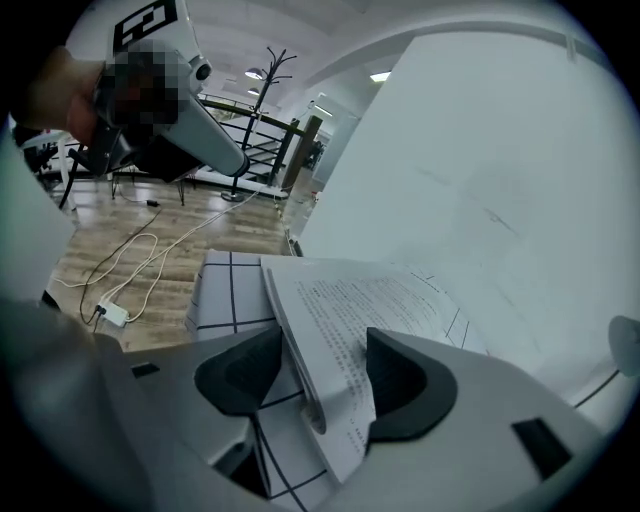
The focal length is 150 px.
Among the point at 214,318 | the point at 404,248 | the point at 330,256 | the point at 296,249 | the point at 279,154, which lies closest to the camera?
the point at 214,318

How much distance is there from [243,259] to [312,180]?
194.53 inches

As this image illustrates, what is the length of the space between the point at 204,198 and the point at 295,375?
2.082 metres

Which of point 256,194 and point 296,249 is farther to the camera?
point 256,194

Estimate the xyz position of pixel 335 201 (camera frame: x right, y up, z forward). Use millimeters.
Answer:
(92, 372, 1010)

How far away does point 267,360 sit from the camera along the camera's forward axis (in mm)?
73

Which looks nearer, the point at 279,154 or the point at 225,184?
the point at 225,184

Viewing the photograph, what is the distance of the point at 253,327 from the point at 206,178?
96.33 inches

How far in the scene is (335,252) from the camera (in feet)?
3.160

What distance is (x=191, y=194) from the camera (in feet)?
4.555

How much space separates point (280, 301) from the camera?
0.132 meters

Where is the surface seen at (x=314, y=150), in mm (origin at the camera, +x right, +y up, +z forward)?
(-270, 3671, 4665)

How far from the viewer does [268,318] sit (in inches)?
5.09

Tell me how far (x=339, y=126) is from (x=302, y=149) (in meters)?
2.719

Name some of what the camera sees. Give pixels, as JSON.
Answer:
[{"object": "pages", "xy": [335, 331]}]

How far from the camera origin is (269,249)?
1.387 meters

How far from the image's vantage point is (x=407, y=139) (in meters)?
0.570

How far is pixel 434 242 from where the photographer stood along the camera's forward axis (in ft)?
1.583
